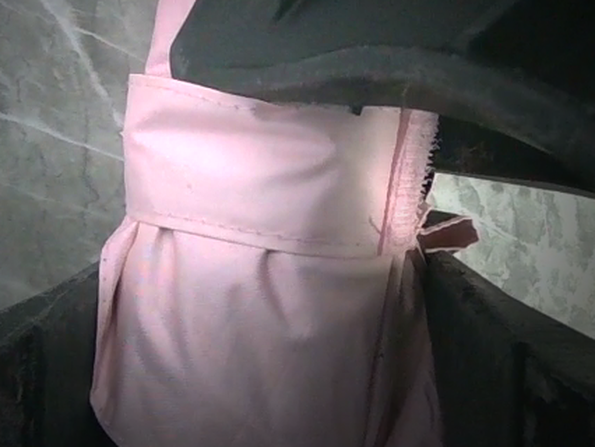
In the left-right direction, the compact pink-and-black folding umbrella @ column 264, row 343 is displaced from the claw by 2 millimetres left.
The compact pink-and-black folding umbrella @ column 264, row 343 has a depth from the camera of 109 millimetres.
